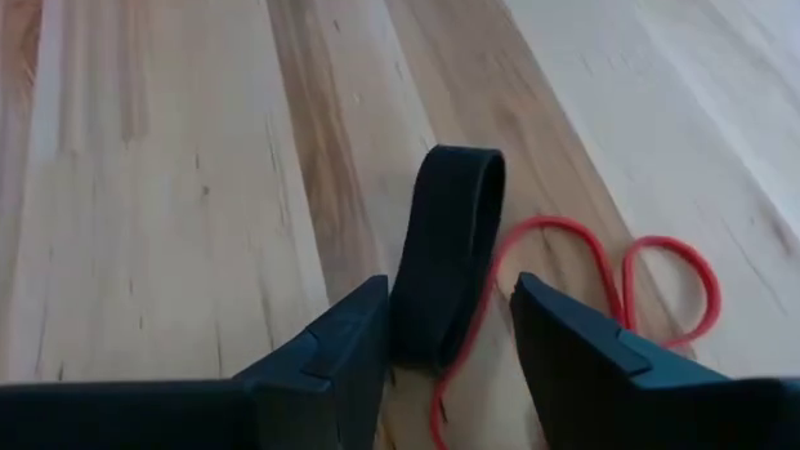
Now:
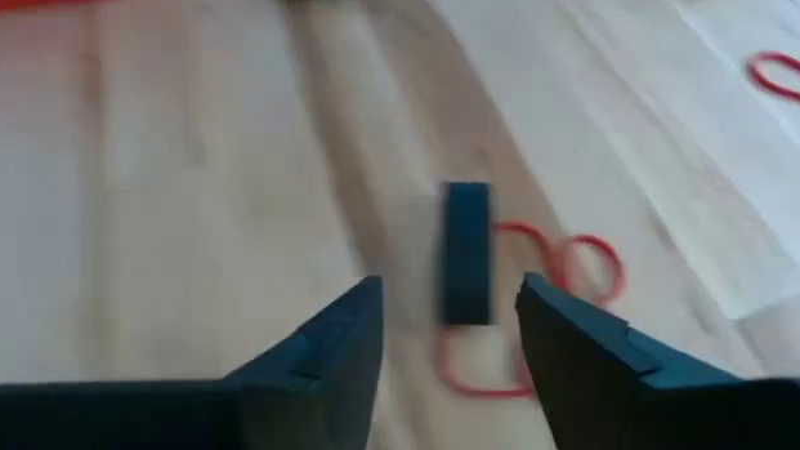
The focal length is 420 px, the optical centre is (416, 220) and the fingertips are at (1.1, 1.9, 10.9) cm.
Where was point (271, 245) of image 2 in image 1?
[209, 240]
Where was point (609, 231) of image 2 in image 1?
[697, 231]
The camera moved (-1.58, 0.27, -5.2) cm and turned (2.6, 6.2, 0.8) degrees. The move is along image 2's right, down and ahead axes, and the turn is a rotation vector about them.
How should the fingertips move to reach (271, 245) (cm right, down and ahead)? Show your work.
Match in image 1: (209, 240)
Lens distortion: small
Without the rotation = (209, 240) rotated by (-2.6, -6.2, -0.8) degrees = (149, 264)
Shift in x = 149 − 271 = -122 px
Pixels from centre = 149 − 416 = -267 px
Depth = (focal length × move right − pixels from centre × move ahead) / shift = (420 × (-1.58) − (-267) × (-5.2)) / (-122) = (-663.6 − 1388.4) / (-122) = -2052 / (-122) = 16.8 cm
Right of the camera = (x − centre x) × depth / focal length = (271 − 416) × 16.8 / 420 = -5.8 cm
Down from the camera = (y − centre y) × depth / focal length = (245 − 220) × 16.8 / 420 = 1.0 cm
From the fingertips = (right, down, depth) − fingertips = (-5.8, 1.0, 16.8) − (1.1, 1.9, 10.9) = (-6.9, -0.9, 5.9) cm
Is that point where the fingertips would close? no
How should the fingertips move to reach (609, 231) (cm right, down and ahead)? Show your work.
Match in image 1: (697, 231)
Lens distortion: small
Without the rotation = (697, 231) rotated by (-2.6, -6.2, -0.8) degrees = (636, 245)
Shift in x = 636 − 609 = 27 px
Pixels from centre = 636 − 416 = 220 px
Depth = (focal length × move right − pixels from centre × move ahead) / shift = (420 × (-1.58) − 220 × (-5.2)) / 27 = (-663.6 − (-1144)) / 27 = 480.4 / 27 = 17.8 cm
Right of the camera = (x − centre x) × depth / focal length = (609 − 416) × 17.8 / 420 = 8.2 cm
Down from the camera = (y − centre y) × depth / focal length = (231 − 220) × 17.8 / 420 = 0.5 cm
From the fingertips = (right, down, depth) − fingertips = (8.2, 0.5, 17.8) − (1.1, 1.9, 10.9) = (7.1, -1.4, 6.9) cm
Is that point where the fingertips would close? no
